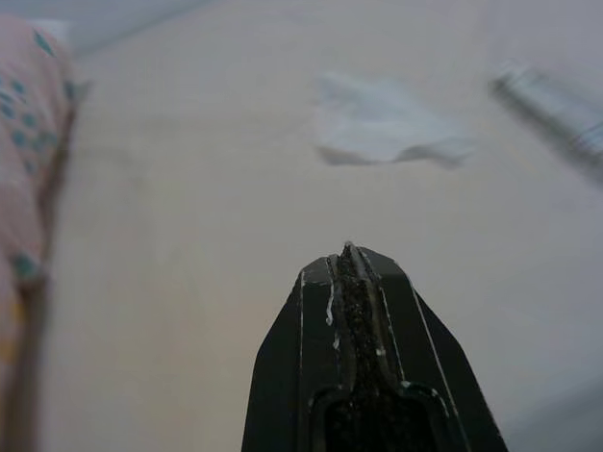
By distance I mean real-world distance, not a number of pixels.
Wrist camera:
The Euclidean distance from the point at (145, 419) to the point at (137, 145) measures 0.31 m.
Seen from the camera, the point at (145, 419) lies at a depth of 0.21 m.
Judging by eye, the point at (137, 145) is 0.43 m from the camera.
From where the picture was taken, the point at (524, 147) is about 0.27 m away.
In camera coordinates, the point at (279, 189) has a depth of 0.31 m.
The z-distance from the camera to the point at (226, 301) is 0.25 m.
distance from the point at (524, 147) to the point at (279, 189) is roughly 0.18 m
